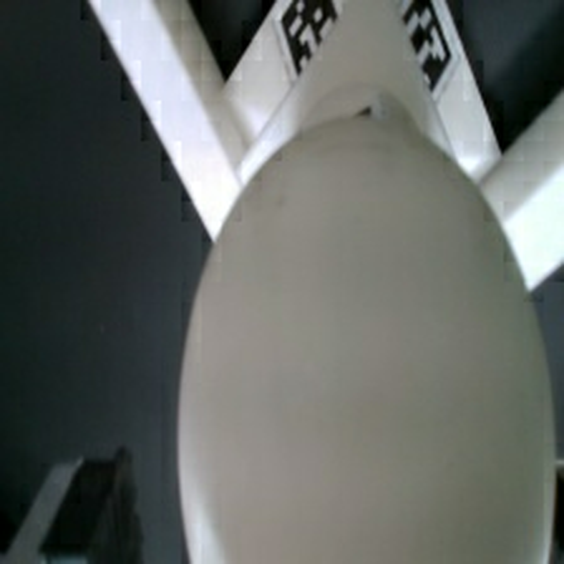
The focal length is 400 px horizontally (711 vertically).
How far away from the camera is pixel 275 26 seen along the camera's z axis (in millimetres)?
166

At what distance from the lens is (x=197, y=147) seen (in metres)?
0.164

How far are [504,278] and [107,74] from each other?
0.189m

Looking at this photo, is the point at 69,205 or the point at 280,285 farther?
the point at 69,205

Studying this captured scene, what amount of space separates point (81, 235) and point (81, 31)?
0.206ft

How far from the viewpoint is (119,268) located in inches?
8.79

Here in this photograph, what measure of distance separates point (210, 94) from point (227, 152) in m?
0.016

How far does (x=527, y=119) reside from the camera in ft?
0.556

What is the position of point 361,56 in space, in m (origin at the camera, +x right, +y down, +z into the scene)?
(0.021, -0.035, 0.113)

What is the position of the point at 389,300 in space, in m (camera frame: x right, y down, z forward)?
(0.016, 0.002, 0.061)

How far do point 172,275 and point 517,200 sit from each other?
6.52 inches

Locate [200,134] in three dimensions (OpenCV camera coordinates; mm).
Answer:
(-35, -33, 162)

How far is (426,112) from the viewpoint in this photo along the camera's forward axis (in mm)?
115

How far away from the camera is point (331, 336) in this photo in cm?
6.2

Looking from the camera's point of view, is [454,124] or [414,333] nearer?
[414,333]

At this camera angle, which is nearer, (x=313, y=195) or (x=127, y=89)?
(x=313, y=195)

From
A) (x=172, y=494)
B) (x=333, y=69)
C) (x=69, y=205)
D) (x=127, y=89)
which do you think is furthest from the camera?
(x=172, y=494)

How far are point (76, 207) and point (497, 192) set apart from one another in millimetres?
207

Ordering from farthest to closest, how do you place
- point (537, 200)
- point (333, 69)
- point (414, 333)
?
point (537, 200)
point (333, 69)
point (414, 333)

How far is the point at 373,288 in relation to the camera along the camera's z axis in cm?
6.2

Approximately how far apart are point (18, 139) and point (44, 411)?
0.343ft

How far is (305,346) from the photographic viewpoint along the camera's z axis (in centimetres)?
6.2

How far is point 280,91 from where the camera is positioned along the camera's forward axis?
165 mm
